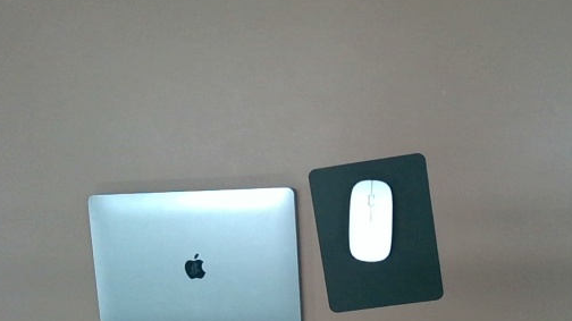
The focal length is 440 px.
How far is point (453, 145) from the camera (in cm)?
60.1
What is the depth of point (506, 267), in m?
0.613
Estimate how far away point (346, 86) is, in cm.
60.1
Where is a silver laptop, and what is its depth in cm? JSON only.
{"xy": [192, 261], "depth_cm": 62.8}
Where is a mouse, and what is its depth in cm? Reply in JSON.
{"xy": [371, 197], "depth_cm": 59.7}
